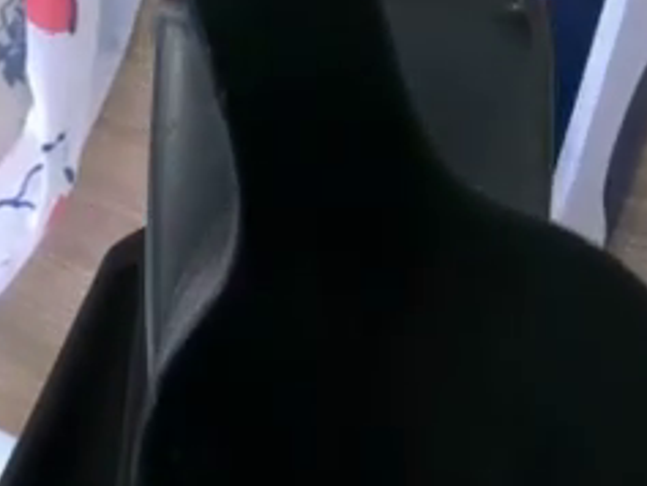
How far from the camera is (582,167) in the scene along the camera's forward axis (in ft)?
0.589

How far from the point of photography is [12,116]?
1.049 feet

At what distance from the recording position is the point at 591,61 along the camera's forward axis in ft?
0.550

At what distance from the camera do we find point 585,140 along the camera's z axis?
174 mm

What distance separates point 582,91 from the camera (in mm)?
170

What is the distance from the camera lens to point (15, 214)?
268 millimetres

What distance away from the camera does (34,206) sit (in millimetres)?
268

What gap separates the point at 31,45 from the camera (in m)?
0.248

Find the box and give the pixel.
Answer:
(462,91)
